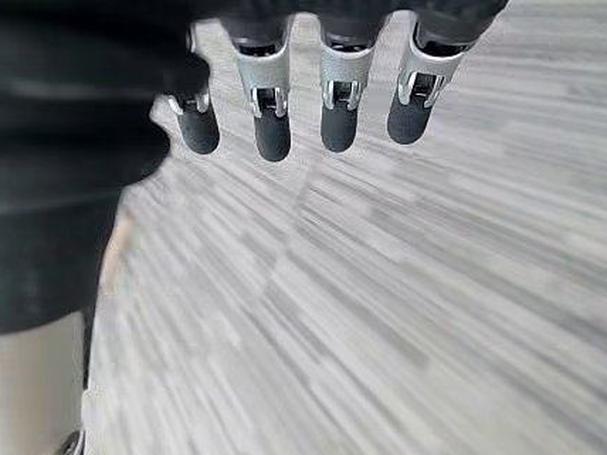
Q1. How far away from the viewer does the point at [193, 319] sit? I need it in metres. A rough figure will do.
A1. 1.33

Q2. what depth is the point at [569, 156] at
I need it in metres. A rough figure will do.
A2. 0.72

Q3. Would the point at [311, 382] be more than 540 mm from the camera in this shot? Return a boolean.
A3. true

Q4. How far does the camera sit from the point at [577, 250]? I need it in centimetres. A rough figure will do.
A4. 67

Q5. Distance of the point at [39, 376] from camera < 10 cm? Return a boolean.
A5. true

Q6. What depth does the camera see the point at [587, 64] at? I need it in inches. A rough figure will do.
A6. 30

